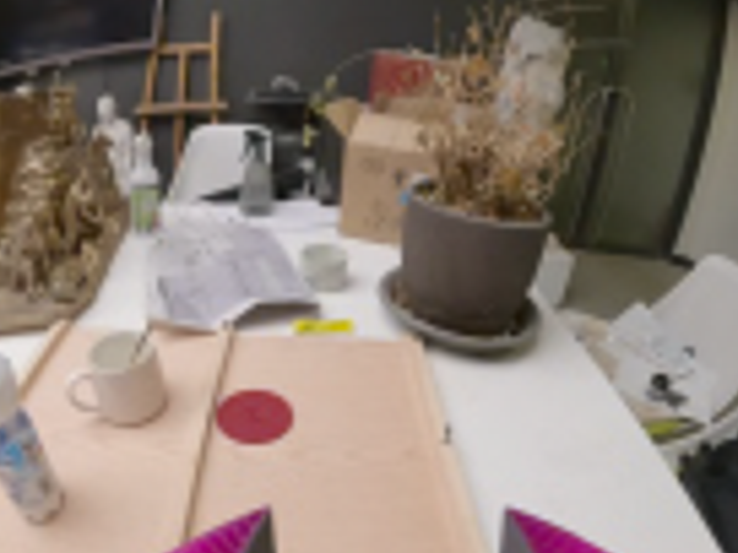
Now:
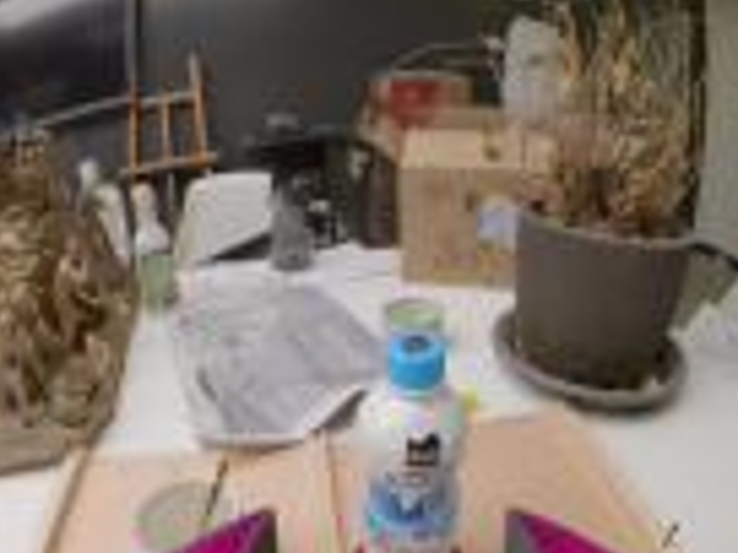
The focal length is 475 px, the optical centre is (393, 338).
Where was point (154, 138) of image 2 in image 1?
[170, 82]
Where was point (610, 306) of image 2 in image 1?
[457, 266]
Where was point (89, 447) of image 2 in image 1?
[72, 319]
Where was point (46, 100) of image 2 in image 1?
[75, 35]
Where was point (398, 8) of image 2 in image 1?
out of view
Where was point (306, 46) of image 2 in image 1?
[322, 15]
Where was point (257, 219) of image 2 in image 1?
[247, 168]
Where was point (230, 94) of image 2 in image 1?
[245, 51]
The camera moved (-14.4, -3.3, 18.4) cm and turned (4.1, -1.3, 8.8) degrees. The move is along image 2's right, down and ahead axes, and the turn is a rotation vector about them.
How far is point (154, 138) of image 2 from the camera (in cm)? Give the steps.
Match in image 1: (170, 82)
Lens distortion: too large to triangulate
Estimated depth ≈ 201.3 cm
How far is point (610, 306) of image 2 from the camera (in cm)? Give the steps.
Match in image 1: (457, 266)
Lens distortion: too large to triangulate
Estimated depth ≈ 47.7 cm
